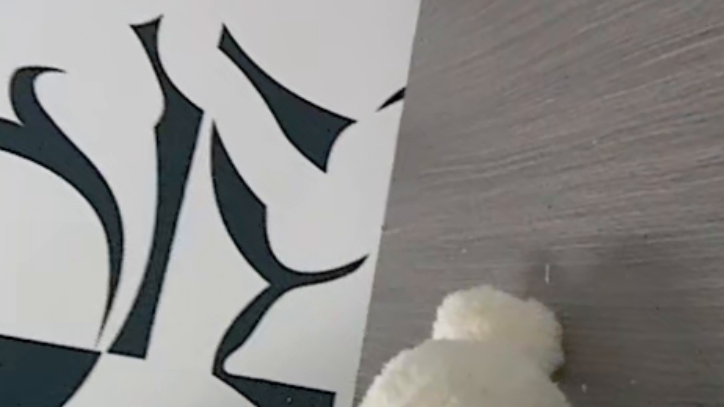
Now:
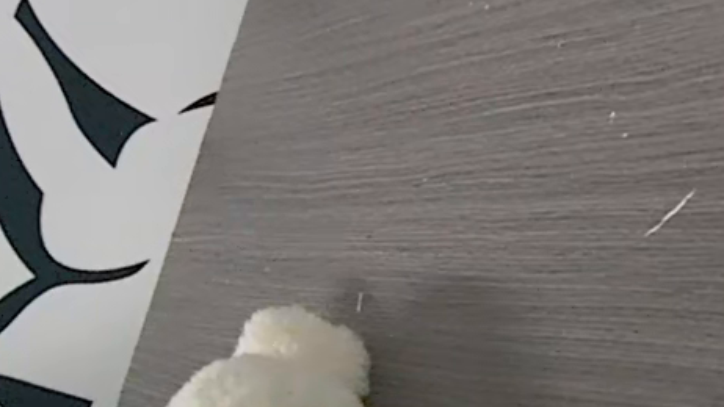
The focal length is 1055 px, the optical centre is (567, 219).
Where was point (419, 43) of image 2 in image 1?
[578, 3]
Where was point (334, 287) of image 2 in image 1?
[524, 261]
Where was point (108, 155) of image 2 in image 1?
[318, 161]
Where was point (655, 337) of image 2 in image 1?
out of view
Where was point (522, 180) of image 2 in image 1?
[687, 128]
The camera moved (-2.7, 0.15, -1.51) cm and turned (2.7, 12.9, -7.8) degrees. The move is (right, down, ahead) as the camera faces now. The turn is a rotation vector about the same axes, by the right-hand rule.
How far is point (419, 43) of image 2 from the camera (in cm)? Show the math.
Match in image 1: (578, 3)
Lens distortion: small, but non-square pixels can throw off triangulation
Estimated depth ≈ 56.7 cm
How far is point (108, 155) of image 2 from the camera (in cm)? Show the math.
Match in image 1: (318, 161)
Lens distortion: small
Corrected for the turn = (318, 161) rotated by (-2.7, -12.9, 7.8) degrees = (58, 155)
Parallax in x = 58 - 108 = -50 px
Pixels from centre = 58 - 567 = -509 px
Depth = (focal length · move right - pixels from centre · move ahead) / parallax = (1055 · (-2.7) - (-509) · (-1.51)) / (-50) = (-2848.5 - 768.59) / (-50) = -3617.09 / (-50) = 72.3 cm
